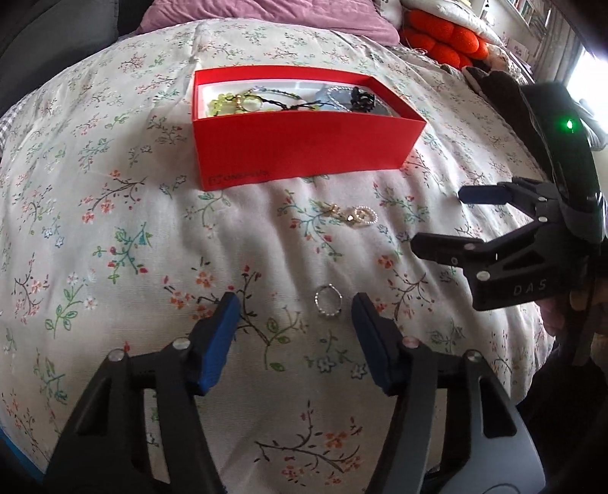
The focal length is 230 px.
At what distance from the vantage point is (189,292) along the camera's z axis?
4.52 inches

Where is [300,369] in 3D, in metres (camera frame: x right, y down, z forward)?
(0.003, 0.064, 0.102)

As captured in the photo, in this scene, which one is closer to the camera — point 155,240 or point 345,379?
point 345,379

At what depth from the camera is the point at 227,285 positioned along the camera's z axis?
121mm

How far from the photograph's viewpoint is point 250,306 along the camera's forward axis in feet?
0.385

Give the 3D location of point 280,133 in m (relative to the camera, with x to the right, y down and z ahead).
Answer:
(-0.008, -0.064, 0.132)

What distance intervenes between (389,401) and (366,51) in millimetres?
576

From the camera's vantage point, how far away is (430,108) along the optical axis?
0.315 m

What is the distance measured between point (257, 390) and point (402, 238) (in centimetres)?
14.0

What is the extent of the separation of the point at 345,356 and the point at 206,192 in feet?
0.441

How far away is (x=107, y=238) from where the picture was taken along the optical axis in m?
0.115

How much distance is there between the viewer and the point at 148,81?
8.65 inches

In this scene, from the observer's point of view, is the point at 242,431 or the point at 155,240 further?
the point at 155,240

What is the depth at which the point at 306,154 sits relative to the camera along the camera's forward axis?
0.507ft

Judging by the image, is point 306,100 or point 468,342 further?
point 306,100

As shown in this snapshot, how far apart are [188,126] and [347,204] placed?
0.519 ft

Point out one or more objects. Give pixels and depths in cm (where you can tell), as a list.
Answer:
- small silvery bead ring (328, 301)
- floral bedspread (113, 212): 12.5 cm
- gold-and-pearl earring (353, 215): 16.4 cm

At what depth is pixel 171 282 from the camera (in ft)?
0.377
